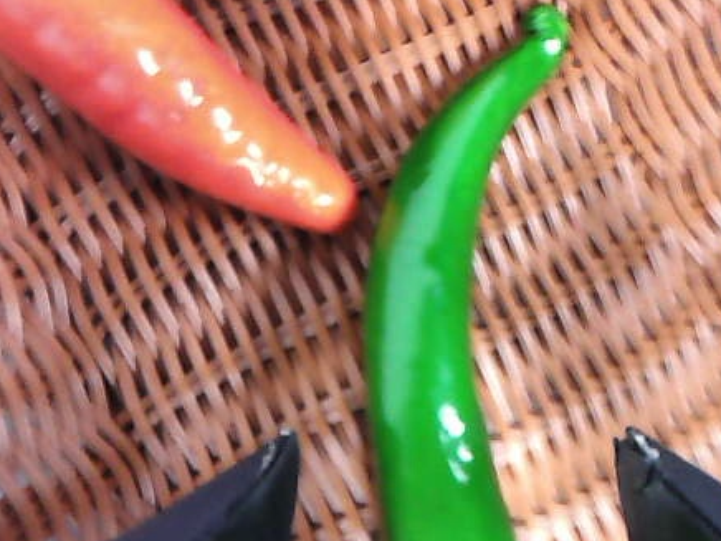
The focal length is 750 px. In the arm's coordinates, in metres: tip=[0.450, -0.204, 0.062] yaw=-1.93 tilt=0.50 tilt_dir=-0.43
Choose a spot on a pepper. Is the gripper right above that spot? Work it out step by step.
Pepper: pixel (444, 419)
Going straight down, the gripper lands at: (458, 453)
Error right in the image ≈ -0.002 m
Error up in the image ≈ 0.006 m
Image right, in the arm's axes = (cos(yaw), sin(yaw)) = (cos(-1.93), sin(-1.93)) = (-0.352, -0.936)
Image up, in the arm's axes = (-sin(yaw), cos(yaw)) = (0.936, -0.352)
Move = error right * image right + error up * image up = -0.002 * (-0.352, -0.936) + 0.006 * (0.936, -0.352) = (0.006, 0.000) m
Target = tip + move = (0.450, -0.204) + (0.006, 0.000) = (0.456, -0.204) m
Distance to move = sqrt(0.006^2 + 0.000^2) = 0.006 m
Lined up (within 0.02 m)? 0.006 < 0.02, so yes
